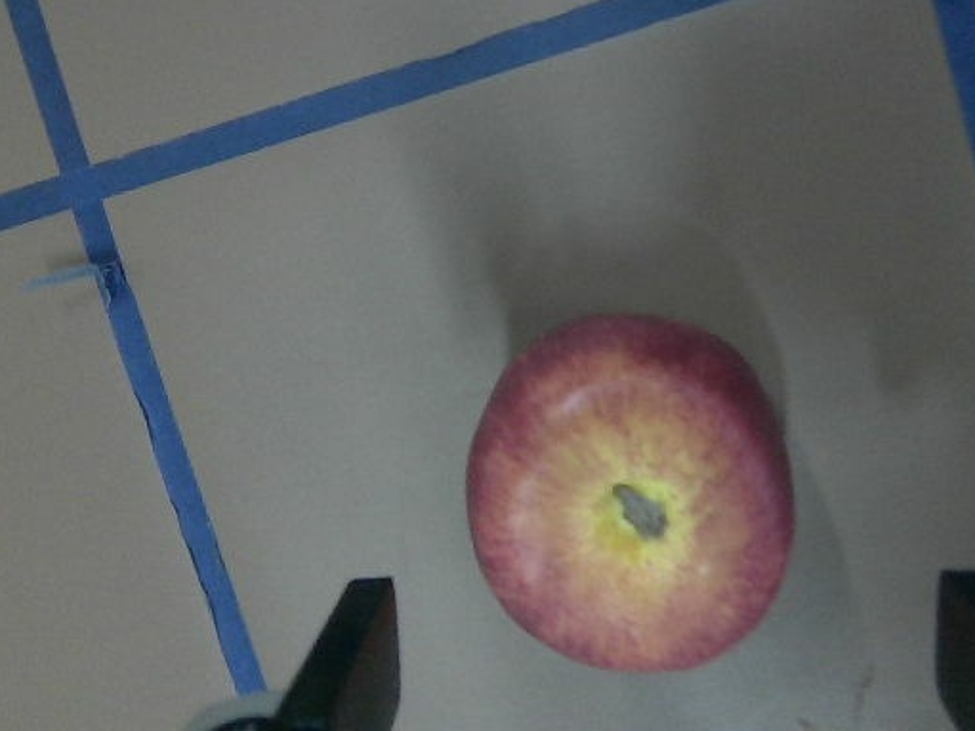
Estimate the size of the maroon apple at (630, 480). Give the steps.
Real size ≈ 7.8 cm
Edges: (630, 315), (630, 668)
Apparent size = 668 - 315 = 353 px
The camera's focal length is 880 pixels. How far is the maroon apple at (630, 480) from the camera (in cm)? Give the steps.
Distance from the camera = focal length · real size / apparent size = 880 · 7.8 / 353 = 19.4 cm
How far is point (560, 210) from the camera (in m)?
0.213
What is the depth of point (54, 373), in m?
0.237
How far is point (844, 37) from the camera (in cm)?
20.0
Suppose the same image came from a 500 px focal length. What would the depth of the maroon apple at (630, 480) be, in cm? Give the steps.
Distance from the camera = focal length · real size / apparent size = 500 · 7.8 / 353 = 11.0 cm
